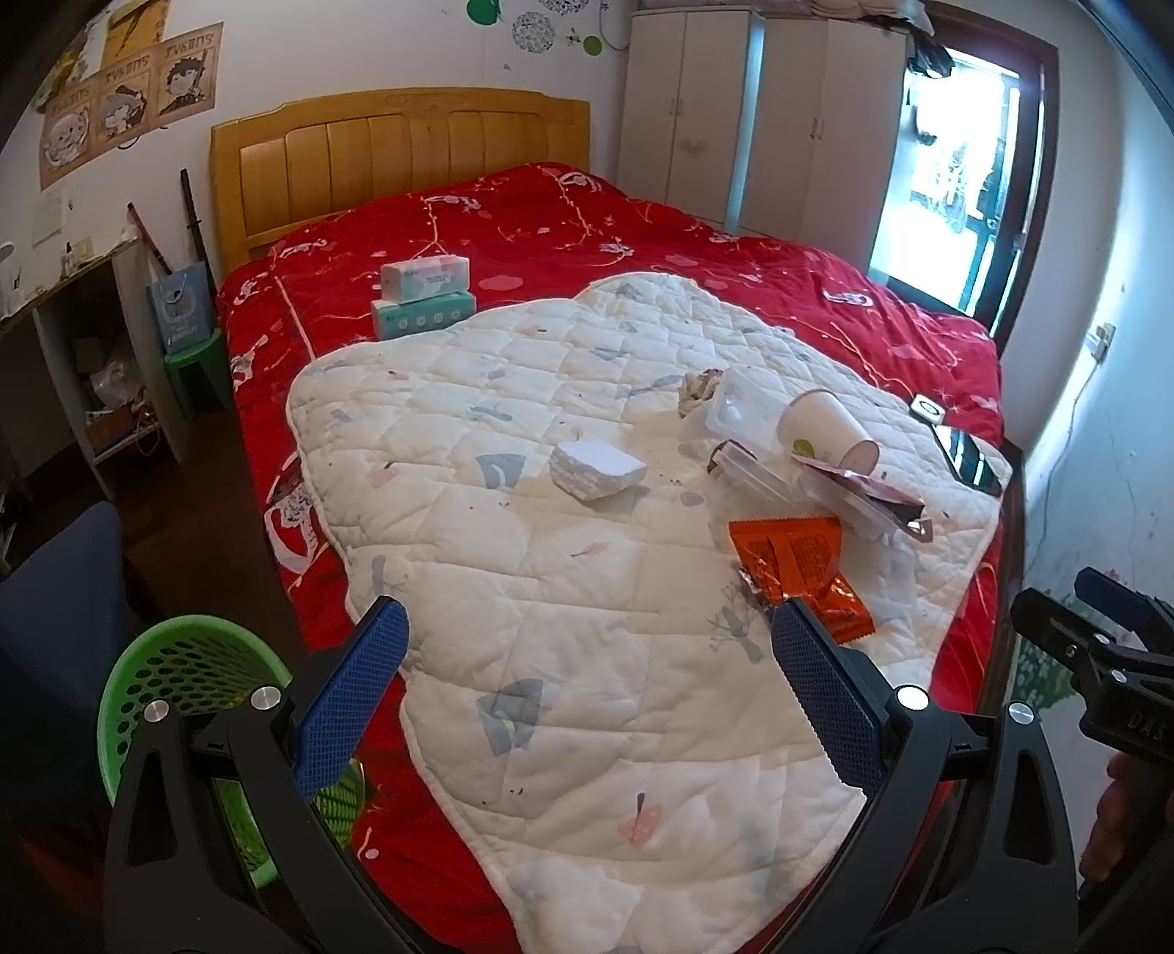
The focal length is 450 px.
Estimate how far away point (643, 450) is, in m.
0.430
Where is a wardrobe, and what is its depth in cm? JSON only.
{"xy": [756, 111], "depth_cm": 149.9}
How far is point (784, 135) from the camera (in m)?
1.481
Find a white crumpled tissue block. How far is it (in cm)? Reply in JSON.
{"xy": [599, 470], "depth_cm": 33.1}
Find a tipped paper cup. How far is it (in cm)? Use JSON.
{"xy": [826, 437], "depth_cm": 35.9}
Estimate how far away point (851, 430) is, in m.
0.349
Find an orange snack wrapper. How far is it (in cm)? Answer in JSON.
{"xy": [804, 569], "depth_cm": 26.5}
